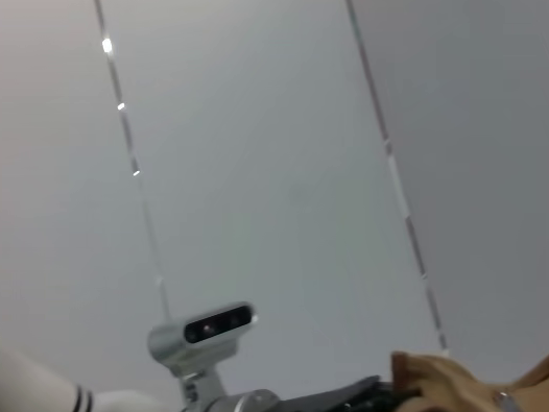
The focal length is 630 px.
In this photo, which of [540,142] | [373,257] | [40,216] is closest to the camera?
[540,142]

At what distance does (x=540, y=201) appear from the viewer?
757 mm

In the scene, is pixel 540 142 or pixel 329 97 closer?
pixel 540 142

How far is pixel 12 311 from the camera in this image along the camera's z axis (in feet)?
2.712

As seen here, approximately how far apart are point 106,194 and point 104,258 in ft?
0.291

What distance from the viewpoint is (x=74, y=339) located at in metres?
0.843

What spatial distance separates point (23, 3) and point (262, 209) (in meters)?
0.445

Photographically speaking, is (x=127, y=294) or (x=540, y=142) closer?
(x=540, y=142)

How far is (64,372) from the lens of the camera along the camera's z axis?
83.4 centimetres

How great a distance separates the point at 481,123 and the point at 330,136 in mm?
253

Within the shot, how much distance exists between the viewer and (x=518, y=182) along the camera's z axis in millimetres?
784

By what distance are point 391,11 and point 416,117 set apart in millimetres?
165

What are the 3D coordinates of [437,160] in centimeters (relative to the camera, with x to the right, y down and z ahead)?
(23.8, -6.7, 92.1)

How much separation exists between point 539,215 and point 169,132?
51.3 cm

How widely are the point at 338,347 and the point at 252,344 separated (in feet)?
0.441

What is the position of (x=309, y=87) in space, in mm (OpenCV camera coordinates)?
(56, -190, 1003)

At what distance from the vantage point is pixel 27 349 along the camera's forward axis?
82.5 centimetres

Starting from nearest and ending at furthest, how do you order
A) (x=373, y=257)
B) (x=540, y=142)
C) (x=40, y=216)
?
(x=540, y=142)
(x=40, y=216)
(x=373, y=257)

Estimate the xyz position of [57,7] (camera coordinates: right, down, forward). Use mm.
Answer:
(-308, -282, 904)

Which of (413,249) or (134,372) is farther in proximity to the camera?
(413,249)

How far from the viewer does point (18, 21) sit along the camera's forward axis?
0.885 metres

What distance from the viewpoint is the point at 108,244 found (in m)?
0.875

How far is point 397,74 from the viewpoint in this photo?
38.23 inches
